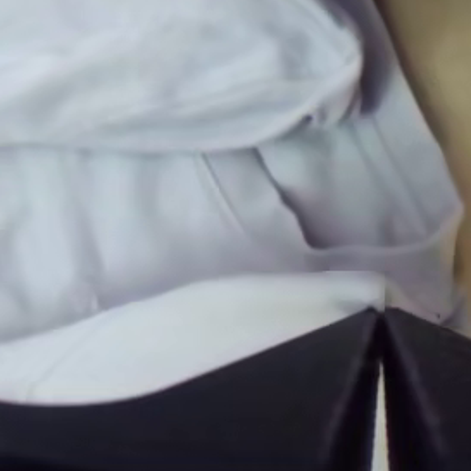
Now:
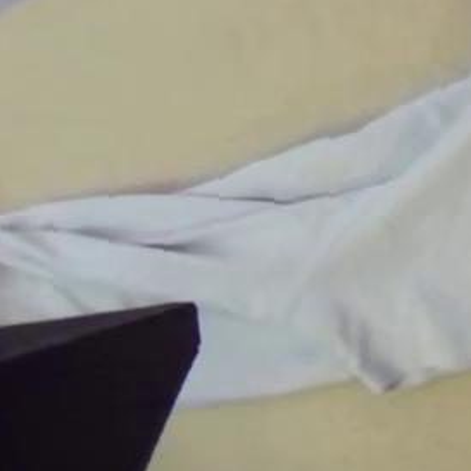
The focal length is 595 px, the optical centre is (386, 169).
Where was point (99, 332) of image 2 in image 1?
on the gripper
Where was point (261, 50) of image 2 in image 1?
out of view
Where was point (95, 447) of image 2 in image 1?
on the gripper
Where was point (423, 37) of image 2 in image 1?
out of view
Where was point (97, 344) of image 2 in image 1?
on the gripper
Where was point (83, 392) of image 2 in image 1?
on the gripper
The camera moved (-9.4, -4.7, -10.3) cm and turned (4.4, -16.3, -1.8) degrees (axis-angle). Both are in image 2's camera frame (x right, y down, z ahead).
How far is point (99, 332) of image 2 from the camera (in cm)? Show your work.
Same point in image 1: it moves with the camera, so can't triangulate
Estimated depth ≈ 7.2 cm
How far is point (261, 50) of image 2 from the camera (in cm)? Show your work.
Same point in image 1: out of view, so can't triangulate
Estimated depth ≈ 43.2 cm
